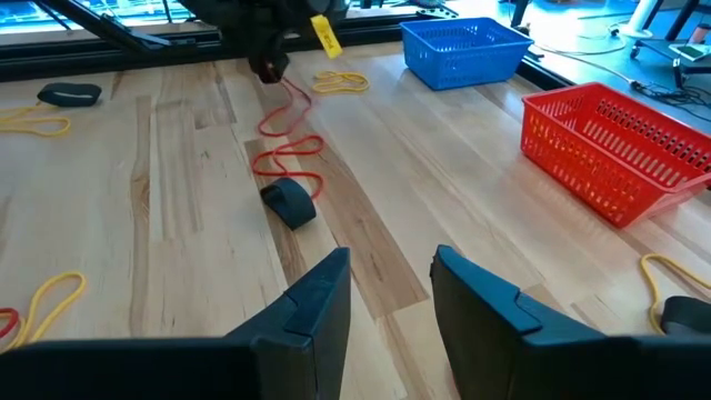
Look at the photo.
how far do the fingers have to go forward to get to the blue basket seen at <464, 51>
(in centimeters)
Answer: Around 38.3 cm
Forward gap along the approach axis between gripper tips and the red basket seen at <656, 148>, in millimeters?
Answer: Around 246 mm
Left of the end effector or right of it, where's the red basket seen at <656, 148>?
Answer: Right
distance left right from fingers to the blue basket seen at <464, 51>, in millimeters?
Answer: Right 114 mm
